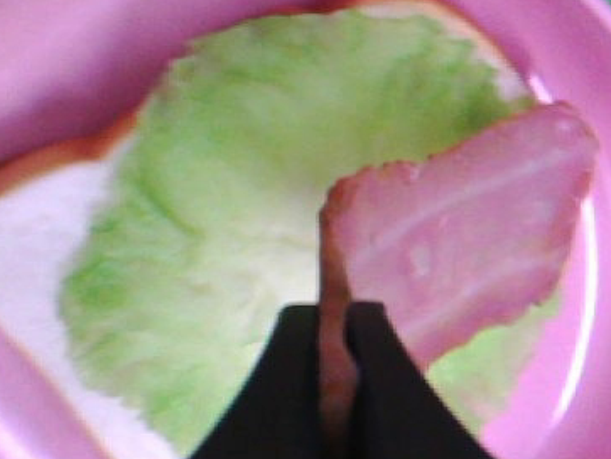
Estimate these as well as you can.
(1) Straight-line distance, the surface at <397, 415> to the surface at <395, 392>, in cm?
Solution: Looks like 0.5cm.
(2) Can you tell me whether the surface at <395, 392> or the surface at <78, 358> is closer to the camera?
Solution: It looks like the surface at <395, 392> is nearer.
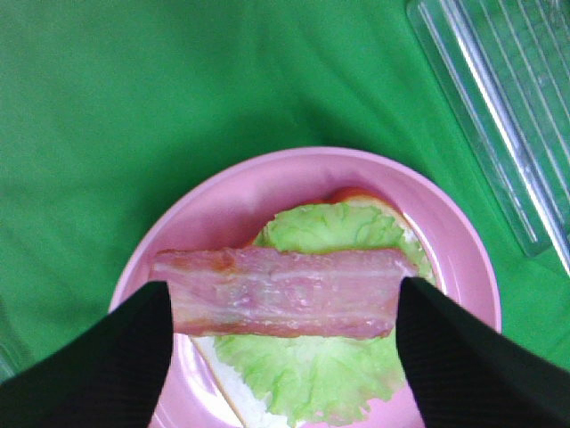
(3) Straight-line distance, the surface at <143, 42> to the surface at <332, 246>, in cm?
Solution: Looks like 14.1cm.
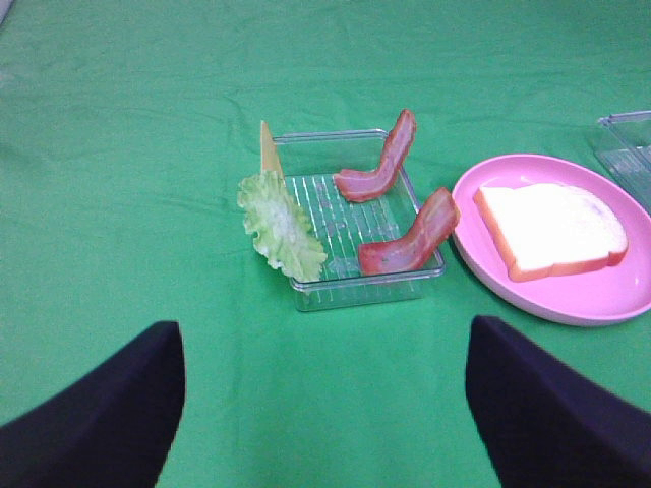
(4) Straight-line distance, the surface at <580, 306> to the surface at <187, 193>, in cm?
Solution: Looks like 39.6cm.
